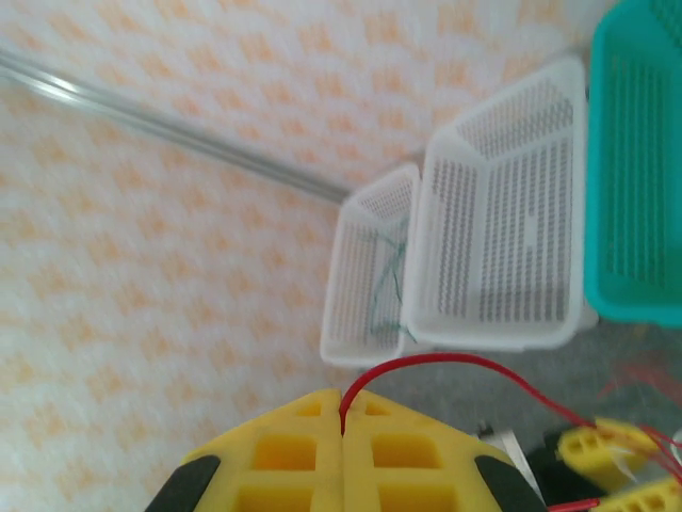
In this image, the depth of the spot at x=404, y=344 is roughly 61 cm.
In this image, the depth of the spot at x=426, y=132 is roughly 74 cm.
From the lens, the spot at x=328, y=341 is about 83 cm away.
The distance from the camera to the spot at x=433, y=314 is 62 cm.
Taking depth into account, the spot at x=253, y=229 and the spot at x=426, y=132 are 40 cm apart.
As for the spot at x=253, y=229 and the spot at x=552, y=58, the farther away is the spot at x=253, y=229.
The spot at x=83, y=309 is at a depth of 69 cm.
